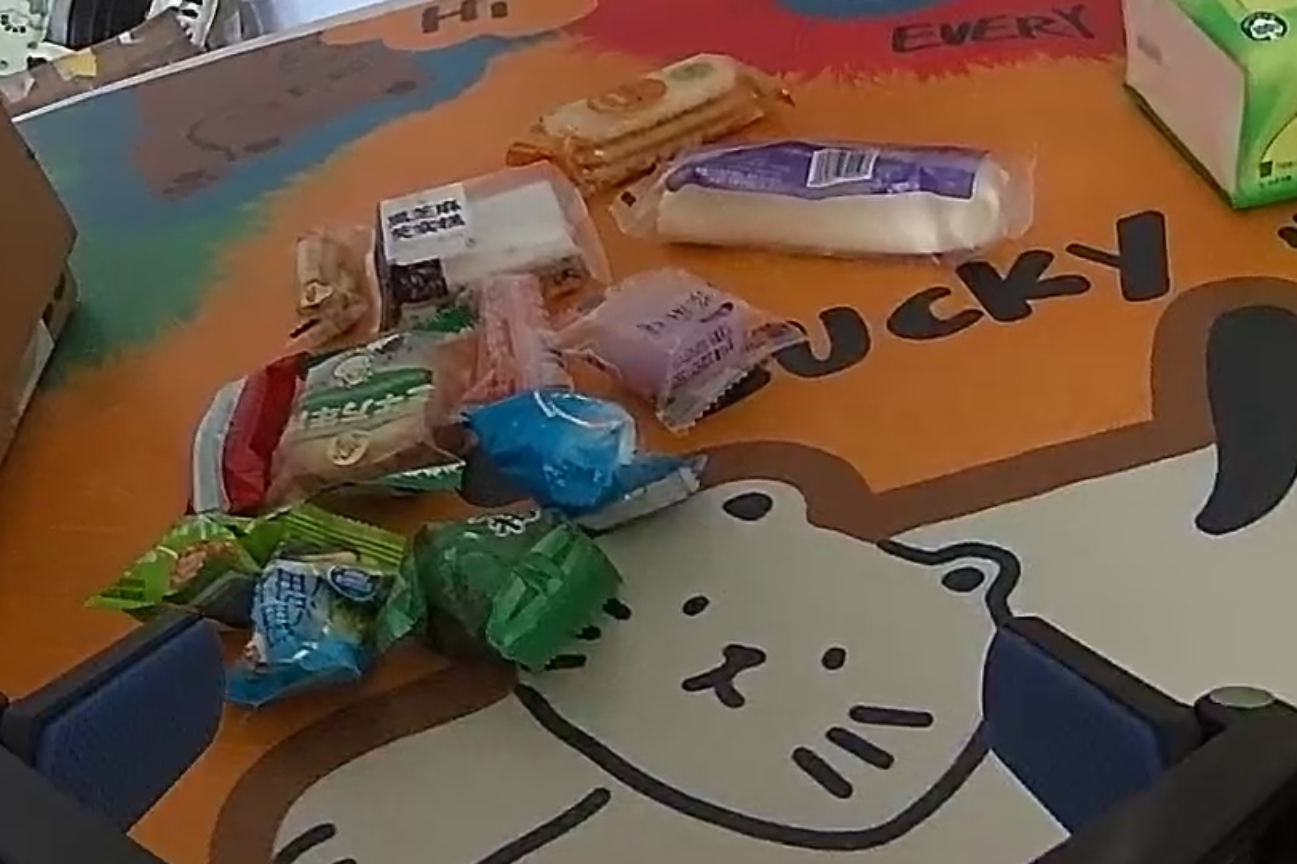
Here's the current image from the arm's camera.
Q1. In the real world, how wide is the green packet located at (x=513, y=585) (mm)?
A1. 49 millimetres

